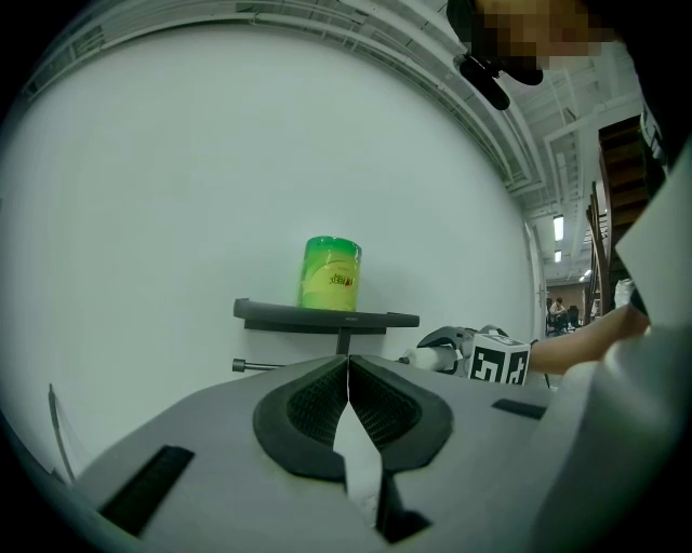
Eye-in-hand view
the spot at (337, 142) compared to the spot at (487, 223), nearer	the spot at (337, 142)
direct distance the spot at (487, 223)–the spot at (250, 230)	106.6 cm
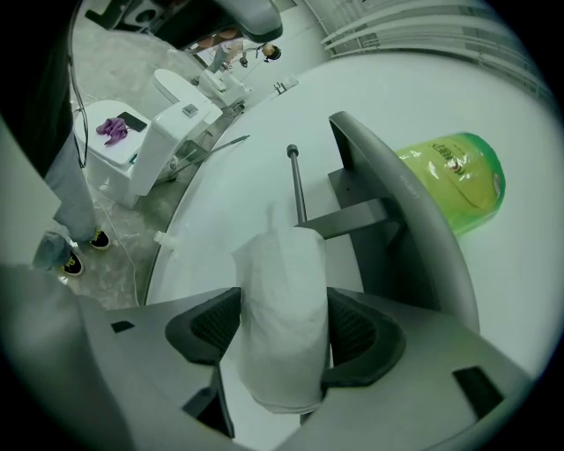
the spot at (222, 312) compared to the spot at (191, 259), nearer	the spot at (222, 312)
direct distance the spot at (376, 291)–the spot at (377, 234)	6.4 cm
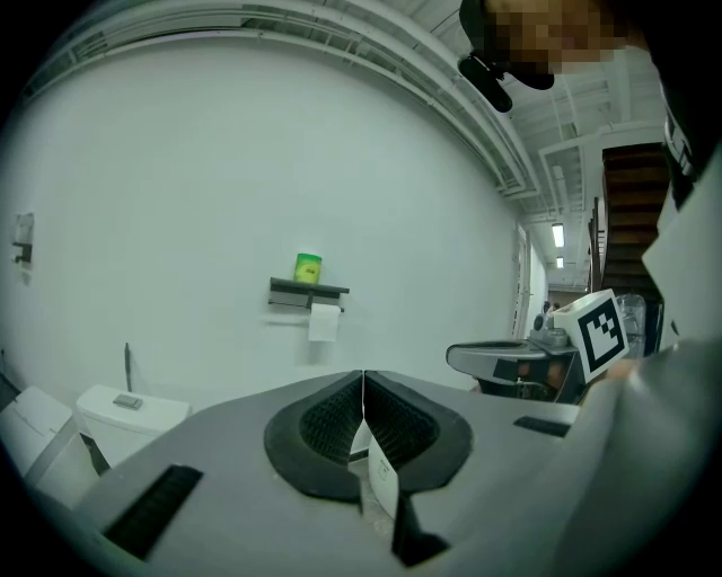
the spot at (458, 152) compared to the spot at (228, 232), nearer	the spot at (228, 232)
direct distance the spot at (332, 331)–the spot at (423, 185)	102.5 cm
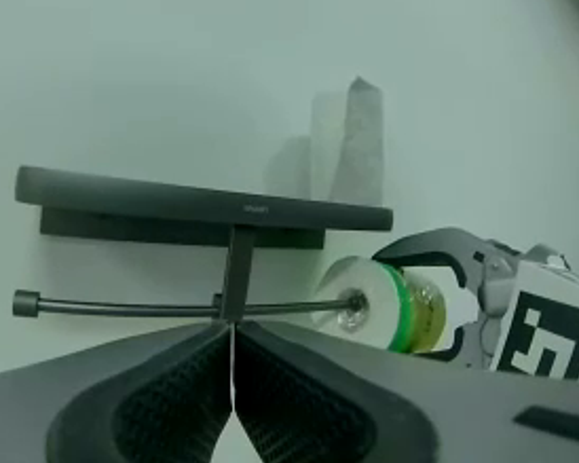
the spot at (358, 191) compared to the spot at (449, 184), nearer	the spot at (358, 191)
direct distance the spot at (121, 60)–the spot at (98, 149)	8.2 cm
